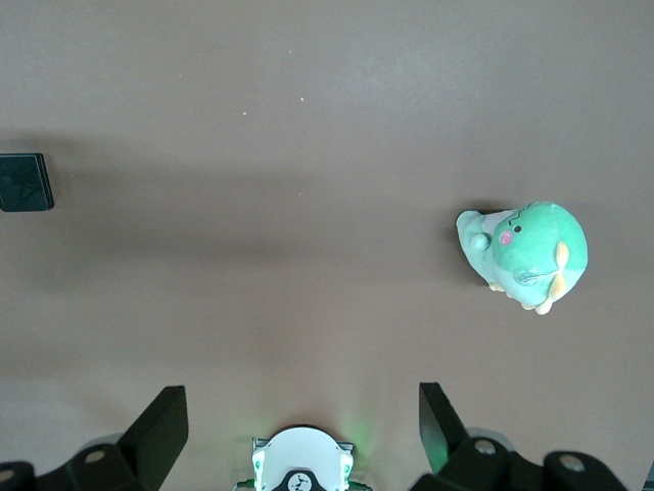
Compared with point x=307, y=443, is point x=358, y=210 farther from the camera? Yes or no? no
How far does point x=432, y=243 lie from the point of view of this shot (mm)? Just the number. 618
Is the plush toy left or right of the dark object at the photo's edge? Right
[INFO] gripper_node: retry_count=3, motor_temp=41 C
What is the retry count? 3 retries
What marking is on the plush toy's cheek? It has a round pink spot on its cheek.
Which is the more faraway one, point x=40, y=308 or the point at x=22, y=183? point x=40, y=308
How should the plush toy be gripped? Close the gripper gently around its round body, since it is soft and squashes easily.
